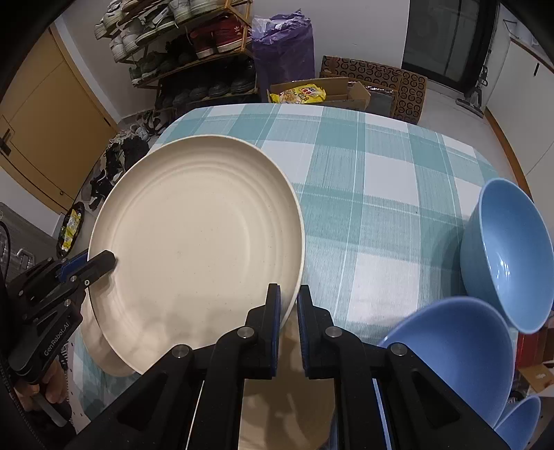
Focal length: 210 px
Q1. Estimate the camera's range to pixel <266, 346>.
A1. Looks like 2.9 in.

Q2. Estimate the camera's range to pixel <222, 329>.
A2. Looks like 5.3 in.

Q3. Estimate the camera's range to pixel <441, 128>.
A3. Looks like 34.4 in.

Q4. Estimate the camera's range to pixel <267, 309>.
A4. Looks like 3.8 in.

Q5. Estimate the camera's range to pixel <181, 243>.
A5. Looks like 6.3 in.

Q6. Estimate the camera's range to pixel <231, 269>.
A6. Looks like 5.9 in.

